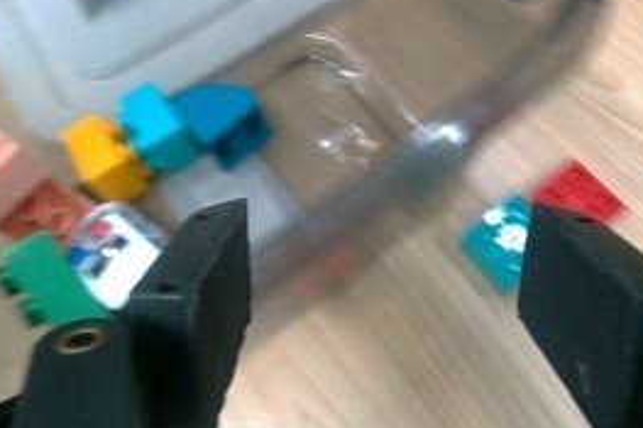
> Cutting away the image from the bottom up, is the yellow brick near (103, 152) gone before the green brick near (45, 277)?
No.
> To centre the green brick near (45, 277) in the photo, should the green brick near (45, 277) be slid right or left, as seen from the camera?
Right.
